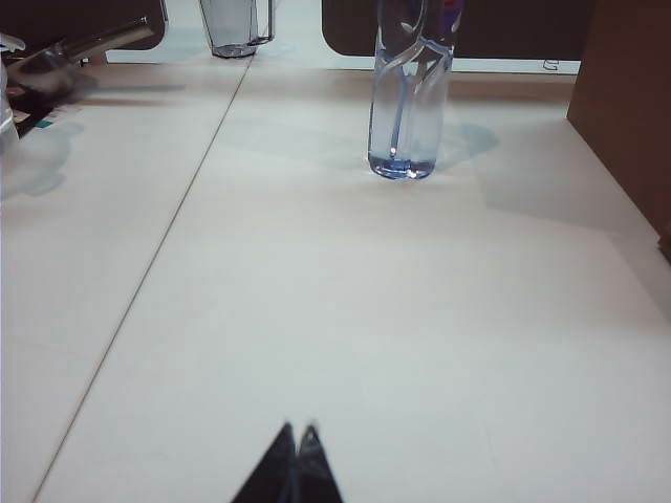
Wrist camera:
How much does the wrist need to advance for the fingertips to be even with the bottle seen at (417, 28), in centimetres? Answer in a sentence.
Only counting the approach direction, the bottle seen at (417, 28) is forward of the fingertip plane by 31.8 cm.
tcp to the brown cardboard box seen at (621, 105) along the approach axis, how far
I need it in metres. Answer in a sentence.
The forward distance from the fingertips along the gripper's pointing direction to the brown cardboard box seen at (621, 105) is 0.372 m.
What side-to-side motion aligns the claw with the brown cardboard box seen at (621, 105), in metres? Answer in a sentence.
The sideways correction needed to align the end effector with the brown cardboard box seen at (621, 105) is 0.251 m to the right.
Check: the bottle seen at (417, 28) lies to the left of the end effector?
nope
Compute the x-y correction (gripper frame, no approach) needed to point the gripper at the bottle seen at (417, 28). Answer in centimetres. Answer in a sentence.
To line the gripper up with the bottle seen at (417, 28) in its own frame, it should move 5.9 cm to the right and 5.4 cm up.
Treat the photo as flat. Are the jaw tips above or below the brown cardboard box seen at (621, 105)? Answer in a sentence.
The jaw tips appear below the brown cardboard box seen at (621, 105) in the photo.
